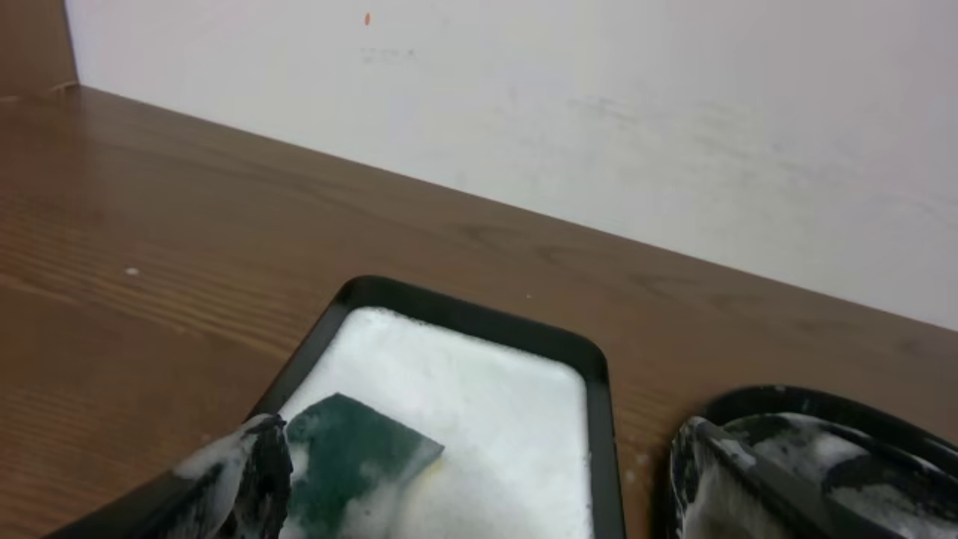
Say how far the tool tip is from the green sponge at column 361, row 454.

172 mm

